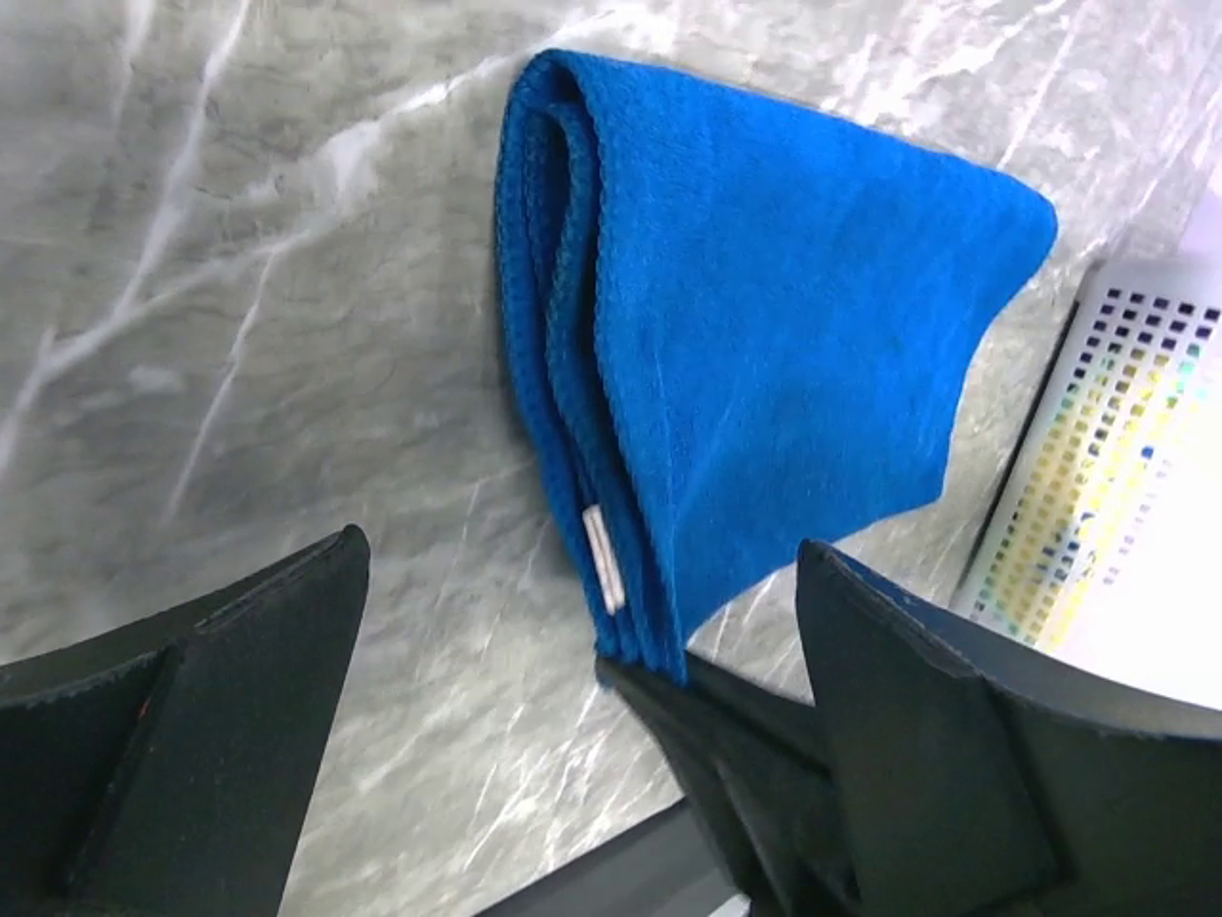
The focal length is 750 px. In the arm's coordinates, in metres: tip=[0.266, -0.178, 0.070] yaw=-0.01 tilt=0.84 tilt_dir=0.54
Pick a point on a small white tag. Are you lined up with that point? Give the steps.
Small white tag: at (596, 530)
Where the gripper would land if lowered vertically: (426, 453)
Gap right in the picture: about 0.021 m
Gap up in the picture: about -0.012 m
Picture right, in the arm's axes = (cos(yaw), sin(yaw)) = (cos(-0.01), sin(-0.01)) = (1.000, -0.010)
Picture up, in the arm's axes = (-sin(yaw), cos(yaw)) = (0.010, 1.000)
Move = gap right * picture right + gap up * picture up = 0.021 * (1.000, -0.010) + (-0.012) * (0.010, 1.000) = (0.021, -0.012) m
Target = tip + move = (0.266, -0.178) + (0.021, -0.012) = (0.287, -0.190) m
Length of the move = sqrt(0.021^2 + (-0.012)^2) = 0.024 m
Lined up (within 0.02 m)? 0.024 >= 0.02, so no
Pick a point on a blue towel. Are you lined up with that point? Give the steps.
Blue towel: at (753, 285)
Where the gripper would land if lowered vertically: (426, 453)
Gap right in the picture: about 0.107 m
Gap up in the picture: about 0.028 m
Picture right, in the arm's axes = (cos(yaw), sin(yaw)) = (cos(-0.01), sin(-0.01)) = (1.000, -0.010)
Picture up, in the arm's axes = (-sin(yaw), cos(yaw)) = (0.010, 1.000)
Move = gap right * picture right + gap up * picture up = 0.107 * (1.000, -0.010) + 0.028 * (0.010, 1.000) = (0.107, 0.027) m
Target = tip + move = (0.266, -0.178) + (0.107, 0.027) = (0.373, -0.151) m
Length of the move = sqrt(0.107^2 + 0.027^2) = 0.110 m
Lined up (within 0.02 m)? 0.110 >= 0.02, so no
